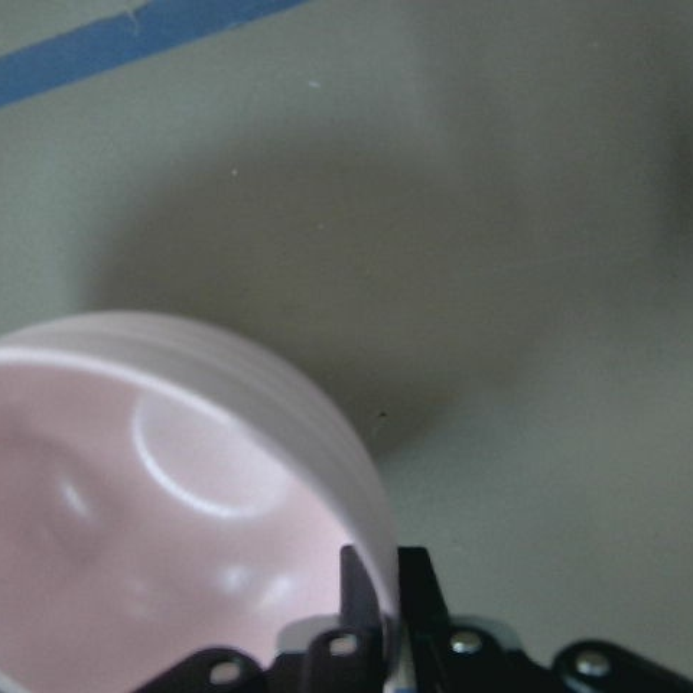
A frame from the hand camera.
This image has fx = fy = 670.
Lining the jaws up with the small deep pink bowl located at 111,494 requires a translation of 75 mm to the left and 14 mm up.
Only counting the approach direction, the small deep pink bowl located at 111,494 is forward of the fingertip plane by 29 mm.
